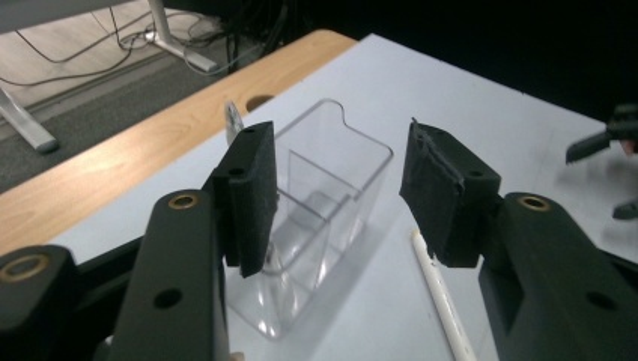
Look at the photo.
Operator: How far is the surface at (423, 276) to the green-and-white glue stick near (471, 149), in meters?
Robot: The camera can't see the green-and-white glue stick from here.
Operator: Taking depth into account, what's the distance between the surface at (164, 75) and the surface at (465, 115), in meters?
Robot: 1.424 m
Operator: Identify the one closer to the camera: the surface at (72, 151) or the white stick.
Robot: the white stick
